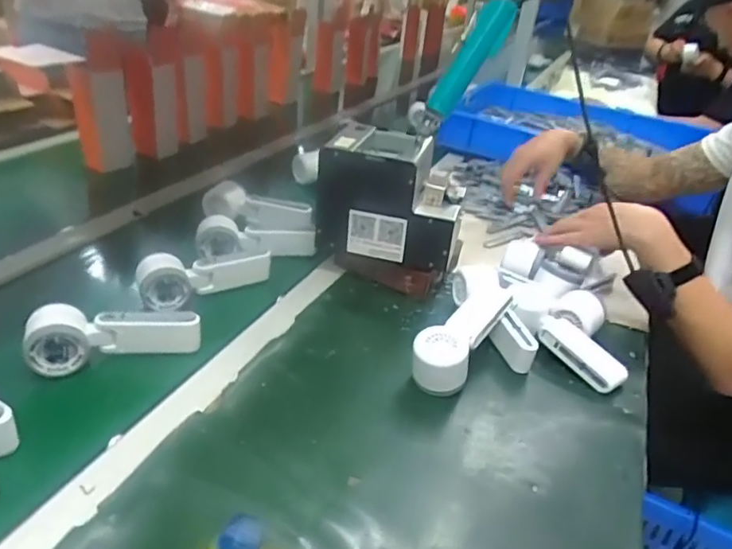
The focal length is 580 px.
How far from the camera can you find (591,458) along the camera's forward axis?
1.797 ft

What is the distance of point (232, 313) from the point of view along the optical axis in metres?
0.733

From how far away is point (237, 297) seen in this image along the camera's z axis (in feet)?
2.415

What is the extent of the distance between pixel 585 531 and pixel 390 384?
231 millimetres

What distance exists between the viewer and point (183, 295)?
677 millimetres

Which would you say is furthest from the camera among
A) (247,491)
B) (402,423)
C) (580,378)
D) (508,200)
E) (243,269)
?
(508,200)

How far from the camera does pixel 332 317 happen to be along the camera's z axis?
27.04 inches

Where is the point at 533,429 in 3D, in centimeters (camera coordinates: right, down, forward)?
(16.7, 15.4, 57.4)

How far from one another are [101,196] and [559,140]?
0.832 m

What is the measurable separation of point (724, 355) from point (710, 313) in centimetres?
5.3

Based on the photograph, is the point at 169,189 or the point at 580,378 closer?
the point at 580,378

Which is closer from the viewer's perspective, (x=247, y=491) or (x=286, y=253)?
(x=247, y=491)

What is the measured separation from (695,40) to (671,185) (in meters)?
1.569

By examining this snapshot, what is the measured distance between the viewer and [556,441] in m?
0.563

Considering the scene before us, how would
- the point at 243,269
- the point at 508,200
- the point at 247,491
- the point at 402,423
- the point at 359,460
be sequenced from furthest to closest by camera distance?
the point at 508,200 → the point at 243,269 → the point at 402,423 → the point at 359,460 → the point at 247,491

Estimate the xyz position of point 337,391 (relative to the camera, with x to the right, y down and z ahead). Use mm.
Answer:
(-29, 119, 586)

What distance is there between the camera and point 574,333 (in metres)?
0.669

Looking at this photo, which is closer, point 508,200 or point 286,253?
point 286,253

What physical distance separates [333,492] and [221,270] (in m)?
0.325

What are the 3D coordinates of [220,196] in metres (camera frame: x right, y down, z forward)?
(-0.217, -0.116, 0.863)

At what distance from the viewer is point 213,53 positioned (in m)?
1.224

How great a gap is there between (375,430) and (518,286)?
0.914 feet

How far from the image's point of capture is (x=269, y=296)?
2.498 feet
